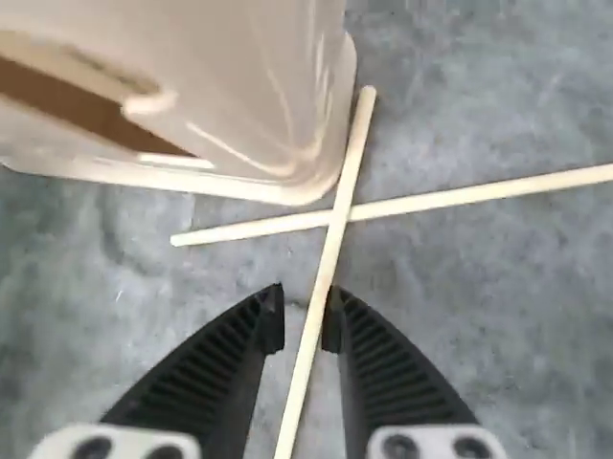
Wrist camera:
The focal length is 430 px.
Query: What's the camera's distance to the spot at pixel (561,308)? (in centimeters) Just the number.
Result: 15.1
Query: For this image, determine the depth of the long chopstick seen at (340,220). (in centimeters) Just the number.
Result: 15.9
Query: In this picture, how far from the camera is the spot at pixel (296,336)? (in centimeters) Just the number.
Result: 16.1
Query: Let me know the depth of the spot at pixel (522,392). (in centimeters) Just the number.
Result: 15.0
